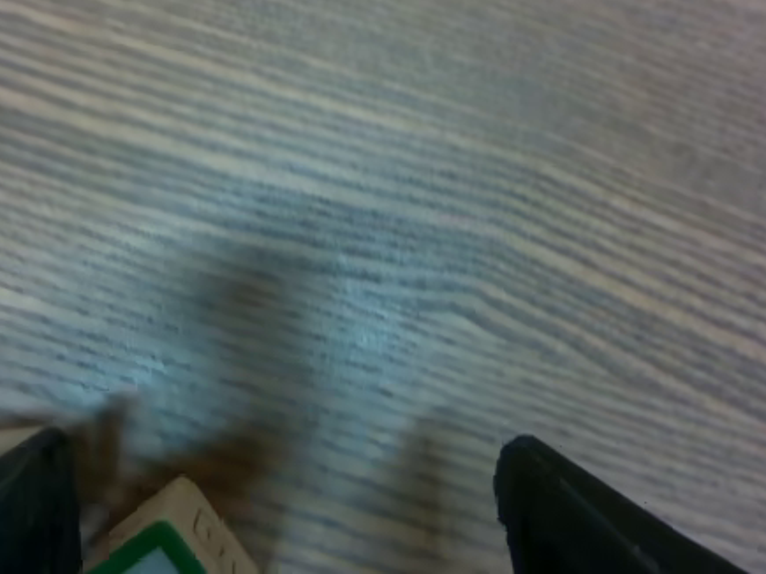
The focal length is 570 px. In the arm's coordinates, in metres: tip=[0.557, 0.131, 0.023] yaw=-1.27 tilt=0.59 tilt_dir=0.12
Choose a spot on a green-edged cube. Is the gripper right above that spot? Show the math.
Green-edged cube: pixel (162, 546)
Where the gripper would land: (285, 437)
Error right in the picture ≈ -0.022 m
Error up in the picture ≈ -0.012 m
Picture right, in the arm's axes = (cos(yaw), sin(yaw)) = (cos(-1.27), sin(-1.27)) = (0.296, -0.955)
Picture up, in the arm's axes = (-sin(yaw), cos(yaw)) = (0.955, 0.296)
Move = error right × picture right + error up × picture up = -0.022 × (0.296, -0.955) + (-0.012) × (0.955, 0.296) = (-0.018, 0.017) m
Goal = tip + move = (0.557, 0.131) + (-0.018, 0.017) = (0.539, 0.148) m
Distance to move = √((-0.018)² + 0.017²) = 0.025 m
Lined up (within 0.02 m)? 0.025 ≥ 0.02, so no
